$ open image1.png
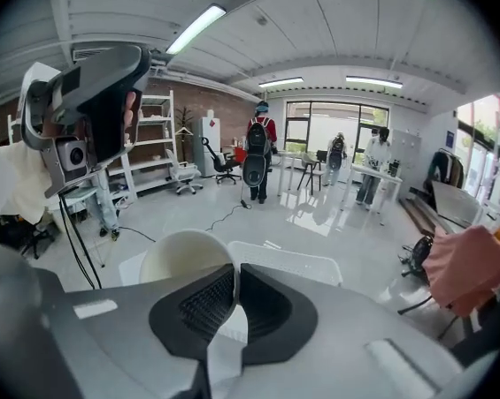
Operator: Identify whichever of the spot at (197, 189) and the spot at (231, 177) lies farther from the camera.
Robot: The spot at (231, 177).
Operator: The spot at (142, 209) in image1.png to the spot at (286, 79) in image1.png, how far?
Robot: 411 cm.
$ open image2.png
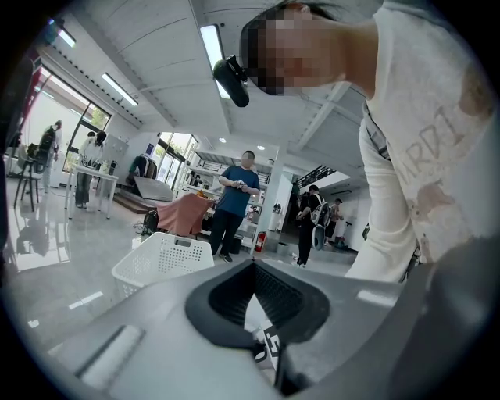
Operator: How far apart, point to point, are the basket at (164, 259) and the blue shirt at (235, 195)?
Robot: 139 cm.
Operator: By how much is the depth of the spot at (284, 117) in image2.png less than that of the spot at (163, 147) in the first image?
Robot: 52 cm.
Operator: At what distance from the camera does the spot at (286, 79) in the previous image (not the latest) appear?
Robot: 255 cm.
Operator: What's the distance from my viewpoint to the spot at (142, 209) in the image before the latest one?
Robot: 174 cm.
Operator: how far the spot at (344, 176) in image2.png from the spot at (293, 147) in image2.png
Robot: 231 cm.
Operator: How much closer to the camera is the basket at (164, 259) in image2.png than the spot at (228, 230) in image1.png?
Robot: 109 cm.
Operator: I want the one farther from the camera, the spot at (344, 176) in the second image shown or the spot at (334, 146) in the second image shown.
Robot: The spot at (344, 176) in the second image shown.
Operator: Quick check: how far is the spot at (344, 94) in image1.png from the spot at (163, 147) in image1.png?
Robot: 534 cm.
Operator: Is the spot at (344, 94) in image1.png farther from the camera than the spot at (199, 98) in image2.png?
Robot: Yes.
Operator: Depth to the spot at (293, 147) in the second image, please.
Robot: 292 cm.
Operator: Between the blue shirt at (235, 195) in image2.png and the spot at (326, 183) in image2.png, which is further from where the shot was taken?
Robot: The spot at (326, 183) in image2.png.
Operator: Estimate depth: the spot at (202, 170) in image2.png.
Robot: 248 cm.
